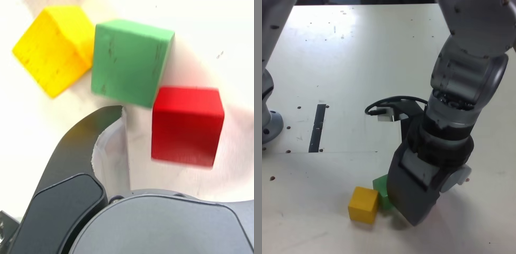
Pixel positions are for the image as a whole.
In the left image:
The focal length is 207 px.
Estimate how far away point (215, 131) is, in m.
0.12
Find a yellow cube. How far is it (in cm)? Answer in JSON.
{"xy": [54, 48], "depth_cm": 12.0}
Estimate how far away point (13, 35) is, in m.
0.17
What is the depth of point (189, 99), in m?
0.13
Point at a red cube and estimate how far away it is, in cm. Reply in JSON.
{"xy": [186, 125], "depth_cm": 12.1}
